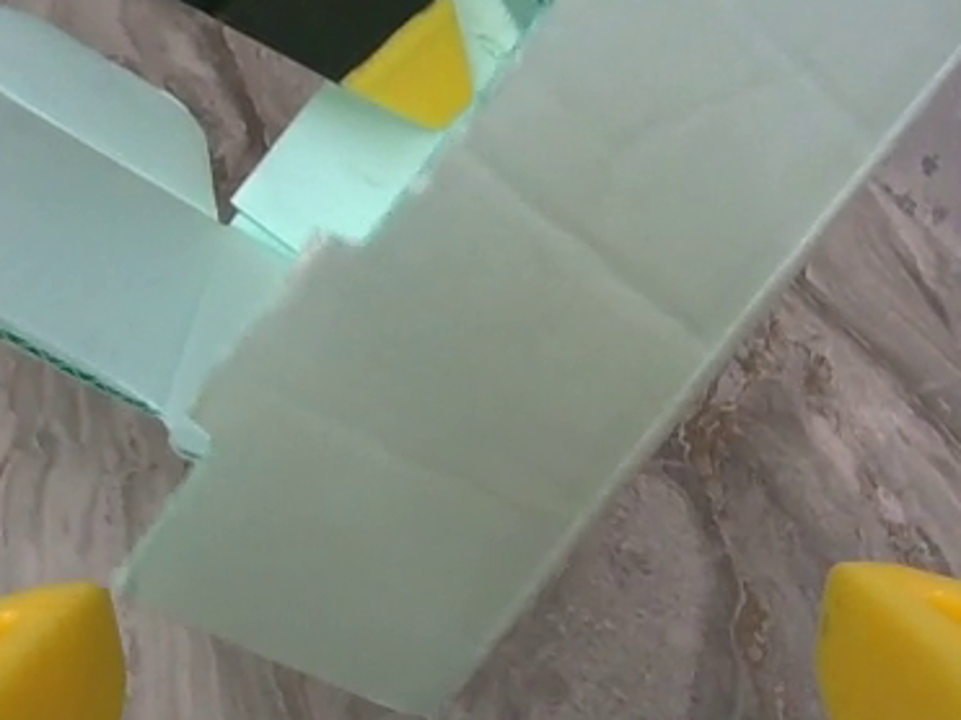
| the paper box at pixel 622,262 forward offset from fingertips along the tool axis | 12 mm |
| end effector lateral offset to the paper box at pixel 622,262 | right by 14 mm |
